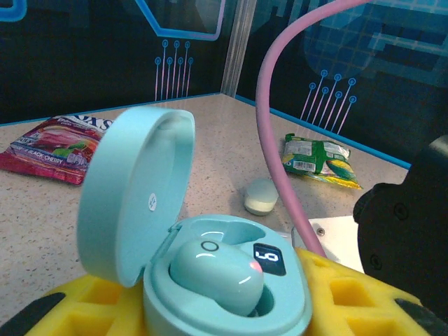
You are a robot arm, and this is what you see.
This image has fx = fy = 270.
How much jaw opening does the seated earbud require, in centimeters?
1.2 cm
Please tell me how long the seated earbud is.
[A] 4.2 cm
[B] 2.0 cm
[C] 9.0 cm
B
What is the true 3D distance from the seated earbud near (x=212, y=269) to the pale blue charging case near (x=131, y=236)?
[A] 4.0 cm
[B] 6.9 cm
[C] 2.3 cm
C
